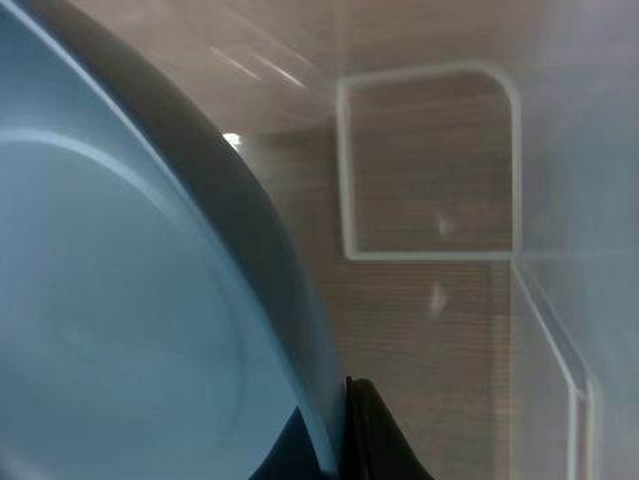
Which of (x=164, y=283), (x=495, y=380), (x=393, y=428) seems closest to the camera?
(x=393, y=428)

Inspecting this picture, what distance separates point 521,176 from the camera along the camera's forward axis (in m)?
0.167

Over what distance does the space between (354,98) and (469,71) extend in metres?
0.049

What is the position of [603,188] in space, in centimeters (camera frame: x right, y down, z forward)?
(10.9, -2.0, 15.6)

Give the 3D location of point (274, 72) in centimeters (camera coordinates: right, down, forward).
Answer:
(-2.0, -7.6, 19.9)

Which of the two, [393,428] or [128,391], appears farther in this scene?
[128,391]

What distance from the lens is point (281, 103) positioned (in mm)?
199

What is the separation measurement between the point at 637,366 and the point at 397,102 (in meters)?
0.143

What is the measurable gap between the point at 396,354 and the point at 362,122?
0.105m

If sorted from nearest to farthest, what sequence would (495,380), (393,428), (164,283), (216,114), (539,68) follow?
(393,428), (164,283), (539,68), (495,380), (216,114)

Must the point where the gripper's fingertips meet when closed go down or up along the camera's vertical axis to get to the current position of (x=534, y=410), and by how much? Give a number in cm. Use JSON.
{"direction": "down", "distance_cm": 3.8}

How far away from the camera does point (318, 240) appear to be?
0.663ft

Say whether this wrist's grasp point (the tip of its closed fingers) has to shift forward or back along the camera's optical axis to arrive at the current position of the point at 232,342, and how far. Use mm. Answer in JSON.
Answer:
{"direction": "forward", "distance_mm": 33}

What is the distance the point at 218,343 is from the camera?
0.424 ft

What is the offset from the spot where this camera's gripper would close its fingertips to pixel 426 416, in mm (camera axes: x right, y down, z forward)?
(42, 46, 99)

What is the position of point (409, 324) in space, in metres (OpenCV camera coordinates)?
(0.040, 0.038, 0.191)

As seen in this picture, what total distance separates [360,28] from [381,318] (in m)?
0.126

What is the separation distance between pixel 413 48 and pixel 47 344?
0.172 m

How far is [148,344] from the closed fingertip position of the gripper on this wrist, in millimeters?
73

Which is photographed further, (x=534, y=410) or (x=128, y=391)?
(x=534, y=410)

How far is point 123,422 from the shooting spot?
0.479ft

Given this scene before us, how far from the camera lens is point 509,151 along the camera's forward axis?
0.547 feet

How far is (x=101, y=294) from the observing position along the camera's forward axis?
136 mm

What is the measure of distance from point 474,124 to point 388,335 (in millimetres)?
99

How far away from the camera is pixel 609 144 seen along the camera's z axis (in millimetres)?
154

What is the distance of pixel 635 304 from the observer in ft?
0.516
